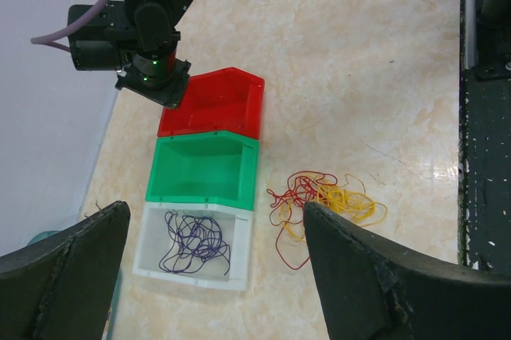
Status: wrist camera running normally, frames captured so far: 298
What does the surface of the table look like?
Pale beige with faint mottling

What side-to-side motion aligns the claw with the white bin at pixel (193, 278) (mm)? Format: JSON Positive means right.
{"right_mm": -32}

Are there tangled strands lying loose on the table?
Yes, some tangled strands are lying loose on the table.

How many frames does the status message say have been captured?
The status message says 298 frames have been captured.

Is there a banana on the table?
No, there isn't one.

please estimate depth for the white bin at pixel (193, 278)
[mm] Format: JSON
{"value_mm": 444}

